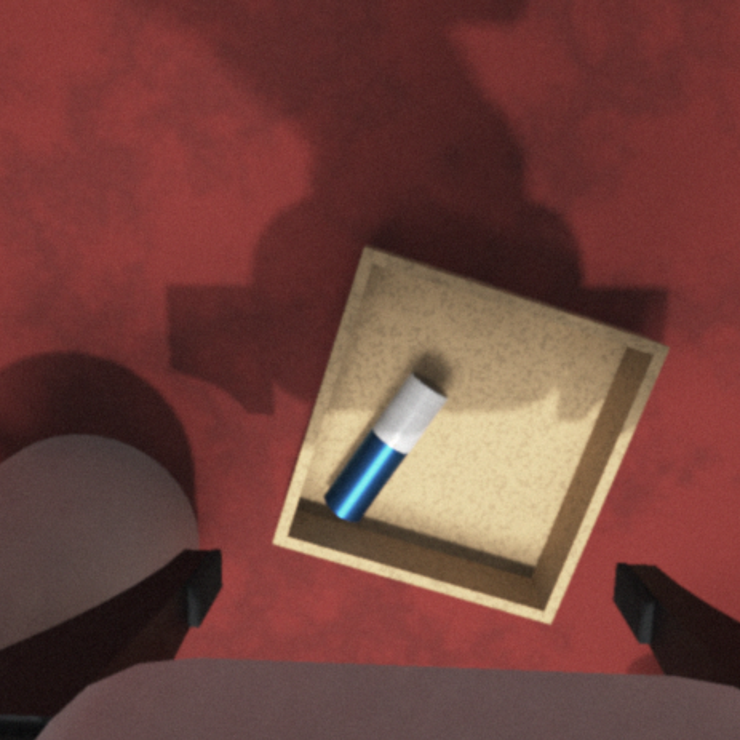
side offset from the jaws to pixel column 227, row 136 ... 5.6 cm left.
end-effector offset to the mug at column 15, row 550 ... 9.1 cm left, then 0.5 cm up, then 0.2 cm back.
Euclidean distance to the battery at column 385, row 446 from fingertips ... 5.9 cm.
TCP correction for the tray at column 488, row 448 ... 2.4 cm right, then 0.9 cm up.
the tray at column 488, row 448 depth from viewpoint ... 22.0 cm.
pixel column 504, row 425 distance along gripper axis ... 7.2 cm.
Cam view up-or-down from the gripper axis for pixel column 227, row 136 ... Up.
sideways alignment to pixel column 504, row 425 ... 2.9 cm right.
